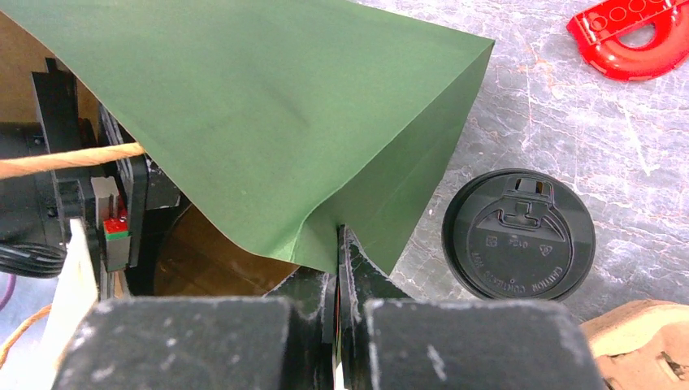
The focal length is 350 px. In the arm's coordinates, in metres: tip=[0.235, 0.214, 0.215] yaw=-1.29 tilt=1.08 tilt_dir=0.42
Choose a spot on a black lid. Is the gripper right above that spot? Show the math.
Black lid: at (517, 223)
Spot straight below the gripper: (339, 235)
Gap right in the image ~ 0.090 m
Gap up in the image ~ 0.012 m
Image right, in the arm's axes = (cos(yaw), sin(yaw)) = (cos(-1.29), sin(-1.29)) = (0.277, -0.961)
Image up, in the arm's axes = (-sin(yaw), cos(yaw)) = (0.961, 0.277)
Move = gap right * image right + gap up * image up = 0.090 * (0.277, -0.961) + 0.012 * (0.961, 0.277) = (0.036, -0.083) m
New position = tip + move = (0.235, 0.214) + (0.036, -0.083) = (0.271, 0.131) m
Distance to move = sqrt(0.036**2 + (-0.083)**2) = 0.090 m
Lined up (within 0.02 m)? 0.090 >= 0.02, so no
